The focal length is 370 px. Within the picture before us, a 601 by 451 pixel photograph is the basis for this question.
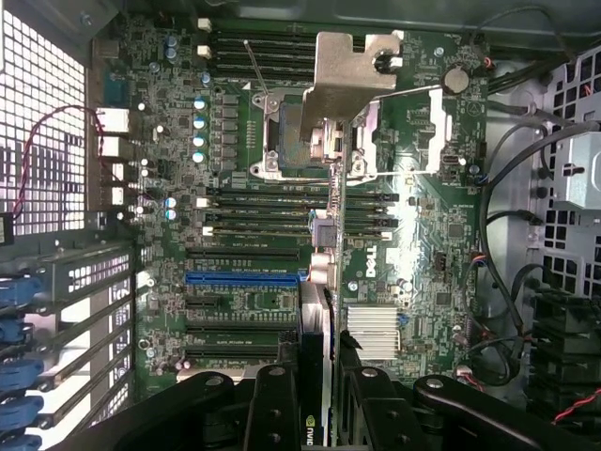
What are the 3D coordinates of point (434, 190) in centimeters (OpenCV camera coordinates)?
(11.2, -3.3, 30.7)

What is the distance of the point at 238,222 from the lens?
29.8cm

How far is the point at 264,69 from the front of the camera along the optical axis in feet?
0.96

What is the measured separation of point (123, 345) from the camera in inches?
11.11

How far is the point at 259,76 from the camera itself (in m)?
0.29

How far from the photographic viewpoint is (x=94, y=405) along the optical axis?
0.24 metres

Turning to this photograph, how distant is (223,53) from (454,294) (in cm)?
27.3

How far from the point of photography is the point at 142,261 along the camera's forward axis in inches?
11.74

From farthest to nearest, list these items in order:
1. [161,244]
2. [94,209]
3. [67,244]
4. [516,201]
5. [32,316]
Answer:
1. [516,201]
2. [161,244]
3. [94,209]
4. [67,244]
5. [32,316]

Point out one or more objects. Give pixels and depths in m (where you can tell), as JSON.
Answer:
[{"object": "motherboard", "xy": [236, 178], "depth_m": 0.297}, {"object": "gpu", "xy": [320, 311]}]

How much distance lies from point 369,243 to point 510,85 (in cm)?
18.5

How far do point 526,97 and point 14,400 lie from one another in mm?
424

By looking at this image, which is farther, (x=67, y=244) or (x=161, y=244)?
(x=161, y=244)

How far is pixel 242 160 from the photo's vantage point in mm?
296

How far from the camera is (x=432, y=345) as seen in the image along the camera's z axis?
0.32m

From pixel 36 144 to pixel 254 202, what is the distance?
14.8 centimetres

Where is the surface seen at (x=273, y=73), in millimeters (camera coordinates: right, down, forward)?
(-21, -124, 293)

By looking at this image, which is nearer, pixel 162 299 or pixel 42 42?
pixel 42 42
